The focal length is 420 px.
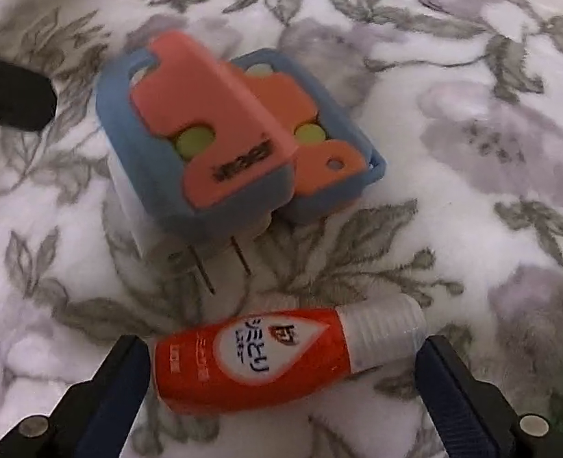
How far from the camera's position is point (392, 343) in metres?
0.106

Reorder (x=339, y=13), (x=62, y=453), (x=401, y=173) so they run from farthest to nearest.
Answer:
(x=339, y=13) > (x=401, y=173) > (x=62, y=453)

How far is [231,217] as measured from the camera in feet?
0.328

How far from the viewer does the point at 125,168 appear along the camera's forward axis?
4.44 inches

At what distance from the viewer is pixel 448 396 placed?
0.089 metres

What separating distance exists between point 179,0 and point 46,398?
0.211 metres

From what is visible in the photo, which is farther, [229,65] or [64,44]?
[64,44]

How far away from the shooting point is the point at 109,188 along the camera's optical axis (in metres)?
0.156

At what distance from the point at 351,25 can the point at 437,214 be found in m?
0.107

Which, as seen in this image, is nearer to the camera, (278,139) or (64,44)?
(278,139)

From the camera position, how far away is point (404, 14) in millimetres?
185

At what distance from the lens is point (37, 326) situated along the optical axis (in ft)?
0.437

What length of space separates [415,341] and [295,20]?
6.32 inches

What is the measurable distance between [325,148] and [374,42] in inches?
3.32

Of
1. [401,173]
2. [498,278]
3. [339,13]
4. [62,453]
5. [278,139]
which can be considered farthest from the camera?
[339,13]

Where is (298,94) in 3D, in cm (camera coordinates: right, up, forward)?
(0.6, 4.7, 14.2)

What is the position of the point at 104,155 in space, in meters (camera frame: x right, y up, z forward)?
(-0.074, 0.031, 0.164)

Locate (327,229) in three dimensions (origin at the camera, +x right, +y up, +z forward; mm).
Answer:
(15, 0, 141)

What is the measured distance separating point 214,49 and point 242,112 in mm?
100

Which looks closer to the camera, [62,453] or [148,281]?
[62,453]

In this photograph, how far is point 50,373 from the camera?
12.5cm

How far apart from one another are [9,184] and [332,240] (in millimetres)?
146

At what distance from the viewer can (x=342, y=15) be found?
0.622ft
